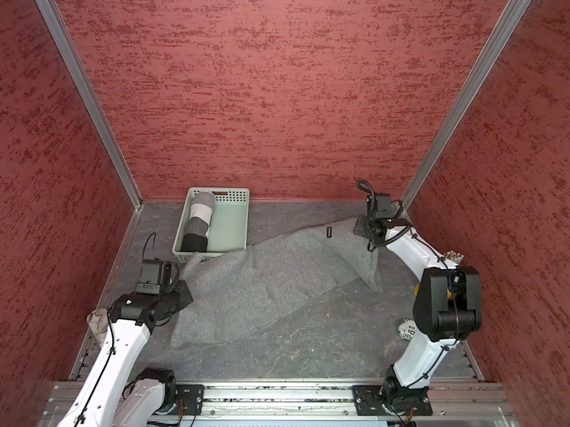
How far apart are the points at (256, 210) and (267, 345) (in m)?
0.561
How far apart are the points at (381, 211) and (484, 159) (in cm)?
39.1
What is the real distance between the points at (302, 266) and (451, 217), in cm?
54.6
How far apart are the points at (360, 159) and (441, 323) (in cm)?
74.3
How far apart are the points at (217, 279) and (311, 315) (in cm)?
32.9
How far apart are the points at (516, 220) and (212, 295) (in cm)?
86.5
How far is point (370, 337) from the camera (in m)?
0.870
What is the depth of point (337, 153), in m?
1.072
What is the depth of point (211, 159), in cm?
109.2
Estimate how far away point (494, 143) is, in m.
0.803
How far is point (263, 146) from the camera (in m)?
1.042
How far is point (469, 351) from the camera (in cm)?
89.4
